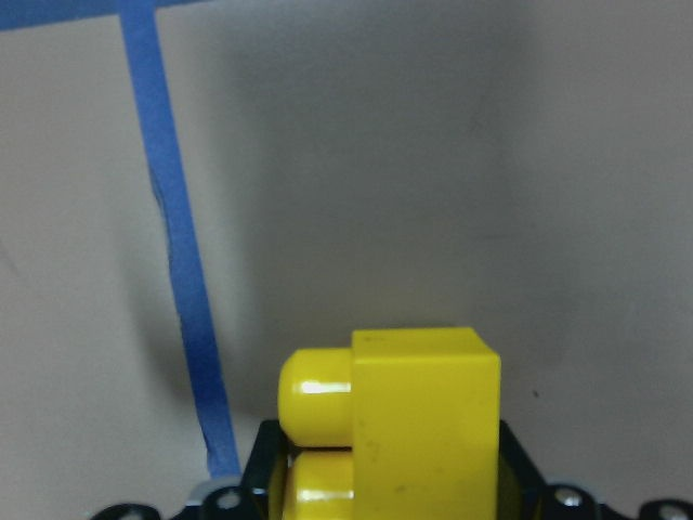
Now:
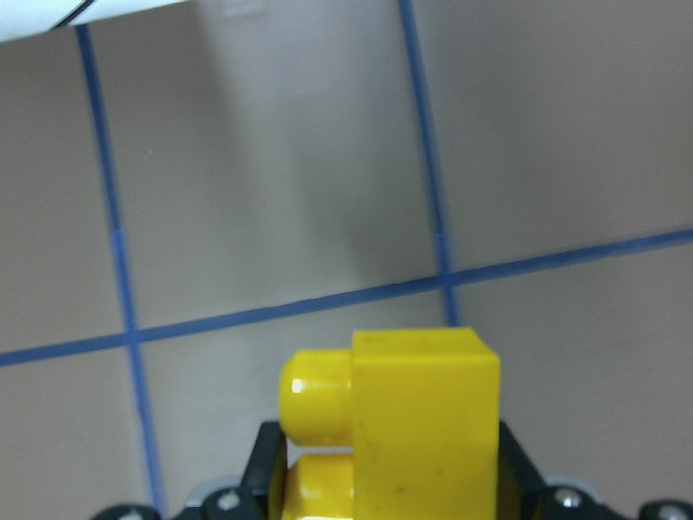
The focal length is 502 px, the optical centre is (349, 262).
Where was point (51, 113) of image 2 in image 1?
out of view
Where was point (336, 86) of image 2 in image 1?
out of view
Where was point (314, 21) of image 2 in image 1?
out of view
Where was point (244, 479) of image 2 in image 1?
on the gripper
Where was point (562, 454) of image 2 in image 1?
out of view
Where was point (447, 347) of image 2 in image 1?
moved
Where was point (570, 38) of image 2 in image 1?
out of view
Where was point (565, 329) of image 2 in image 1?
out of view
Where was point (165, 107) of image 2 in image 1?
out of view
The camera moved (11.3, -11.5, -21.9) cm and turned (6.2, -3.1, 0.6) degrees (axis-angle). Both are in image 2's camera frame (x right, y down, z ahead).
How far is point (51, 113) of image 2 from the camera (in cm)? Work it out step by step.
Match in image 1: out of view, so can't triangulate
Estimated depth ≈ 37.8 cm
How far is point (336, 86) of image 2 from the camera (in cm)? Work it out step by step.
Match in image 1: out of view, so can't triangulate
Estimated depth ≈ 37.2 cm
